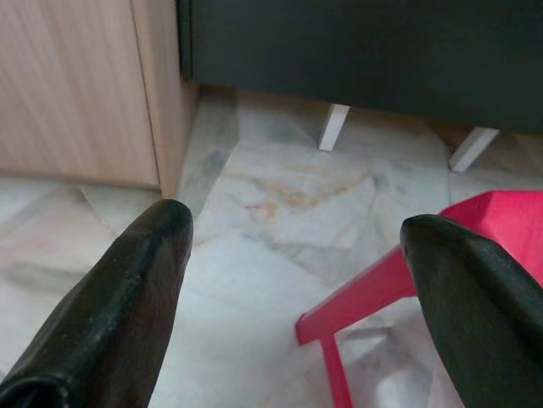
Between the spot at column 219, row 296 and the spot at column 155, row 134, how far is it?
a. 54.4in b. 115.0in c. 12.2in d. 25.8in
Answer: c. 12.2in
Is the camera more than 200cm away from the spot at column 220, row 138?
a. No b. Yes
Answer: a. No
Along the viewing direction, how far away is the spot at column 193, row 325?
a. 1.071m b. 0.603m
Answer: b. 0.603m
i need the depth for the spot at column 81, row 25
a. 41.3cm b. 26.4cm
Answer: a. 41.3cm
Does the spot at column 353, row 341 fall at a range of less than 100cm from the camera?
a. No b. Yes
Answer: b. Yes
